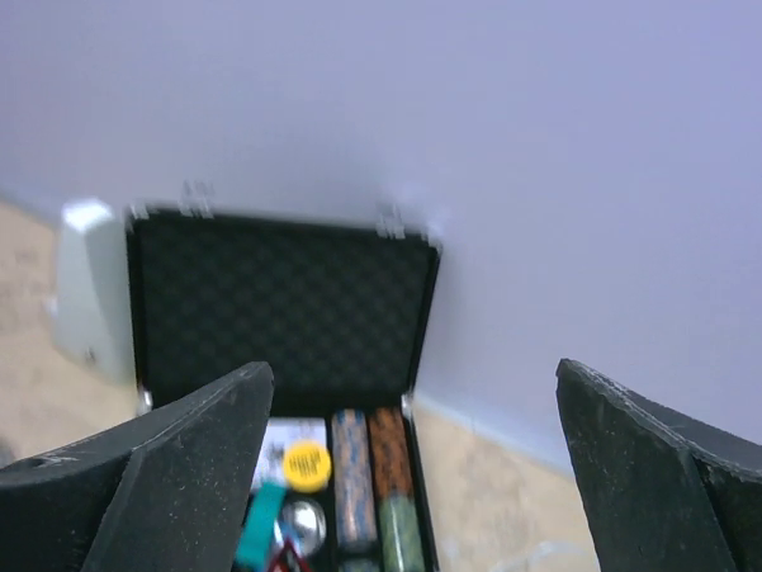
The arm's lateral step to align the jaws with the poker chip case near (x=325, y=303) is 9.5 centimetres left.
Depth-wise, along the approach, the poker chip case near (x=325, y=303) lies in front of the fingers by 26.5 centimetres.
